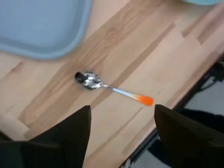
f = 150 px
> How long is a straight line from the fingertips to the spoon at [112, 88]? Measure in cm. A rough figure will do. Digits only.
19
